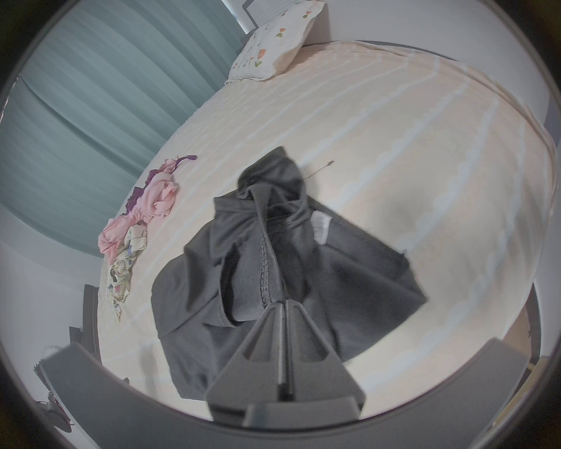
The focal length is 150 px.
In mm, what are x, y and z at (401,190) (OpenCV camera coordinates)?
(119, -34, 122)

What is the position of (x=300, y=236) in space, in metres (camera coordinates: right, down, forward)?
(0.017, 0.010, 0.132)

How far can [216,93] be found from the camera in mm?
761

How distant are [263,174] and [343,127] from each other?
0.464 ft

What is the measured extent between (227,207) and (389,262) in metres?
0.16

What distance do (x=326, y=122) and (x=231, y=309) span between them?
0.886 ft

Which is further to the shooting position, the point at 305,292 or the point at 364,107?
the point at 364,107

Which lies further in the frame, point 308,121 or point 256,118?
point 256,118

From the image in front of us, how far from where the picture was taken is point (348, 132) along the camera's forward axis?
175 mm

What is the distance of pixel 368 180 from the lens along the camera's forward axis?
0.467 feet

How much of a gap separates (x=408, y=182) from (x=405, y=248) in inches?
2.67

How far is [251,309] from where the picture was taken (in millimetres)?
110

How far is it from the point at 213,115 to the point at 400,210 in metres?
0.67

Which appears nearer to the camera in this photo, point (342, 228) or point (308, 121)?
point (342, 228)

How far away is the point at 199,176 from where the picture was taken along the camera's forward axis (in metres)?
0.31

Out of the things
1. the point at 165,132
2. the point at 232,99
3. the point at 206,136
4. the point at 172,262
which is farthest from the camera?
the point at 165,132

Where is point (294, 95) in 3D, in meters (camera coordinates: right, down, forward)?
(0.033, -0.290, 0.275)

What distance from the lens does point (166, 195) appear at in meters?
0.32

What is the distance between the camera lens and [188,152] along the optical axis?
42.9cm

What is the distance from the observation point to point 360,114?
0.584ft

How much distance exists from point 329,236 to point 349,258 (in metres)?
0.03

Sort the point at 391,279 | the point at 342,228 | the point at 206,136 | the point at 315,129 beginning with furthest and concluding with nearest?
the point at 206,136
the point at 315,129
the point at 342,228
the point at 391,279

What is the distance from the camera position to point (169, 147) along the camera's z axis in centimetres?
68.7
